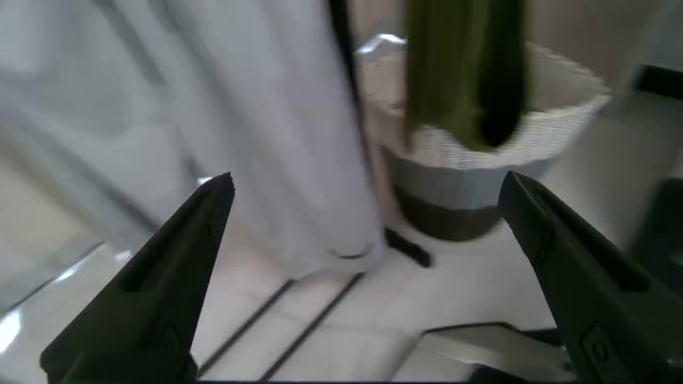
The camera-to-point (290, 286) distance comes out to 100.0 cm.
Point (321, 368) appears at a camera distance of 84.9 cm.
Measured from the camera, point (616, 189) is 106.2 cm away.
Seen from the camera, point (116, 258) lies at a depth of 115.7 cm.
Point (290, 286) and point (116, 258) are 63.3 cm apart.
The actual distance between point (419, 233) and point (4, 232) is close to 120.1 cm.
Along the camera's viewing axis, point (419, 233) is 103.0 cm out.
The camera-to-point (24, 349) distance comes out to 100.1 cm.
